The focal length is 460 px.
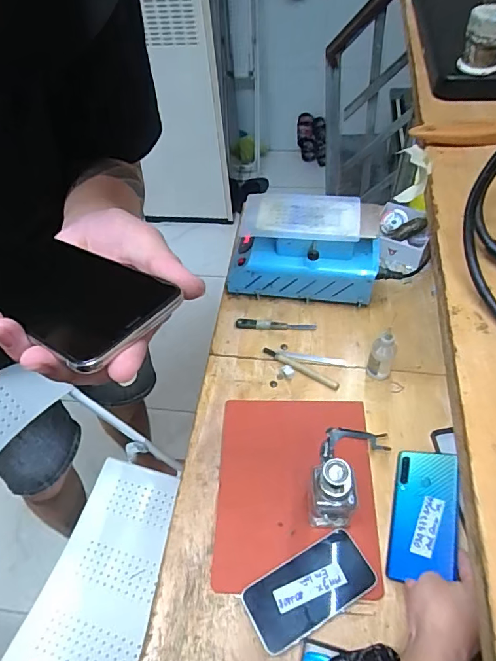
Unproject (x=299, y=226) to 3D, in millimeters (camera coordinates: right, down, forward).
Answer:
(78, -157, 693)

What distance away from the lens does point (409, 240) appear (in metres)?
0.792

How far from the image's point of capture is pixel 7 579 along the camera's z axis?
119.0cm

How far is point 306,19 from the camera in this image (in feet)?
5.157

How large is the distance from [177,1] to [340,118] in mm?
552

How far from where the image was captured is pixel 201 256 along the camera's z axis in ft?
5.853

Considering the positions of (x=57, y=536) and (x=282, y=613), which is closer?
(x=282, y=613)

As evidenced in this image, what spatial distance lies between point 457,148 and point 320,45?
5.172 ft

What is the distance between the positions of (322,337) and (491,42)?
454 millimetres

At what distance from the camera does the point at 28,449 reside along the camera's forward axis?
761 millimetres

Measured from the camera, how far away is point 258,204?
0.735 m

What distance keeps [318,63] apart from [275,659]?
1.823 meters

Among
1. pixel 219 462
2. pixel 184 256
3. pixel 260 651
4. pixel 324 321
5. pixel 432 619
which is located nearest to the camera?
pixel 432 619

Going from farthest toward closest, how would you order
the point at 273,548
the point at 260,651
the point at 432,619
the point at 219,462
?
the point at 219,462
the point at 273,548
the point at 260,651
the point at 432,619

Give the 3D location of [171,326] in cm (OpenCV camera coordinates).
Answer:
(-26.9, -1.3, 161.5)

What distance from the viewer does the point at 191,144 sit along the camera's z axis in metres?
1.899

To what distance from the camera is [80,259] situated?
47.2 centimetres

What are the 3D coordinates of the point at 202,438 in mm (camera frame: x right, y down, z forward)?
(-64, 152, 644)

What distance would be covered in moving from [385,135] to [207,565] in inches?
46.24

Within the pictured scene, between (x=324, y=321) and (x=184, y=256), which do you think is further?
(x=184, y=256)

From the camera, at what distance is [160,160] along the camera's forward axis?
2.027m

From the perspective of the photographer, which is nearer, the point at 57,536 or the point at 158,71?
the point at 57,536

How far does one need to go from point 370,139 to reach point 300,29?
24.68 inches
